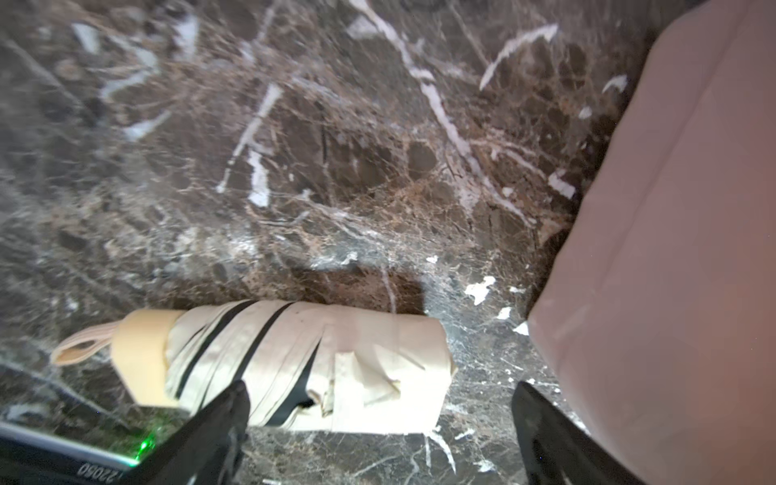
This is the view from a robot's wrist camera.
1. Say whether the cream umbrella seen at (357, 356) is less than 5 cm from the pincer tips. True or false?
true
